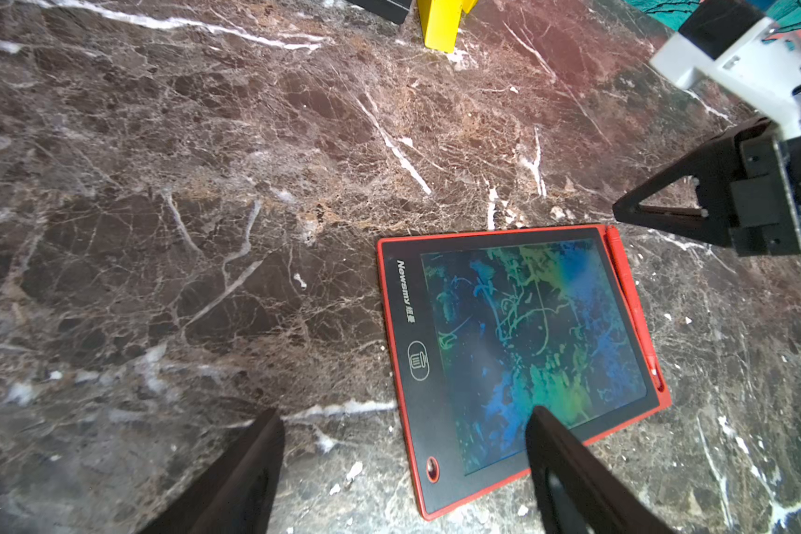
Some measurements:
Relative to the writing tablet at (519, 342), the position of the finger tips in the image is lower.
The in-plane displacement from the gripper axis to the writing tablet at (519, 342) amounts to 78 mm right and 61 mm down.
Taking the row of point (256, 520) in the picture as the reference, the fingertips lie above it.
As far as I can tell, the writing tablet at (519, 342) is 210 mm from the camera.
